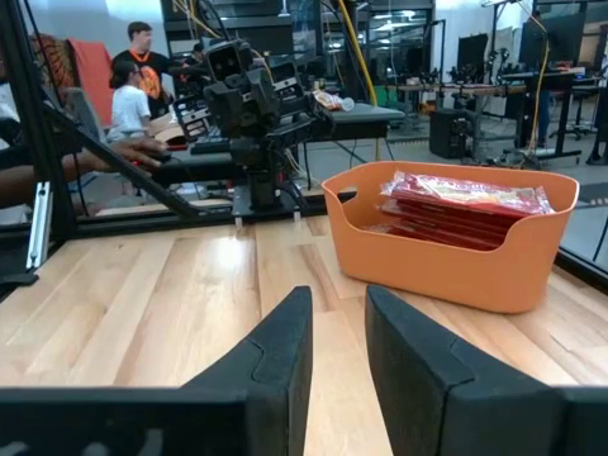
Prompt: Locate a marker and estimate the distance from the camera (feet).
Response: I can't answer that: there isn't a marker in the photo.

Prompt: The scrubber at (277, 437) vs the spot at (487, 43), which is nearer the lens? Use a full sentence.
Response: I can't tell, because I don't see any scrubber.

